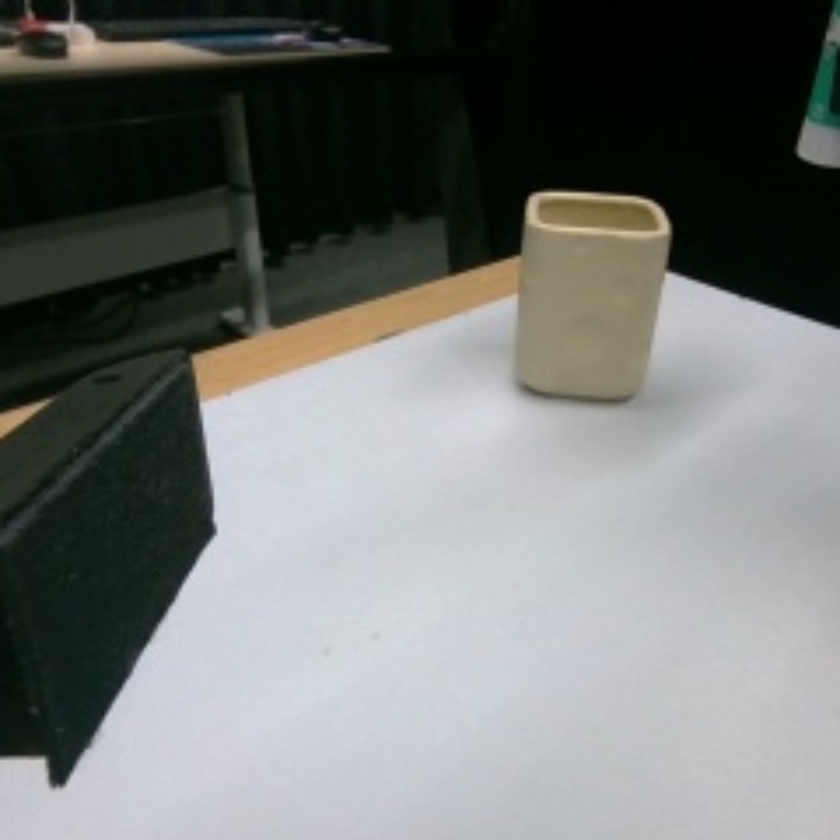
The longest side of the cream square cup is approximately 131mm.
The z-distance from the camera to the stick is 285mm.
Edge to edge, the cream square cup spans 79mm.
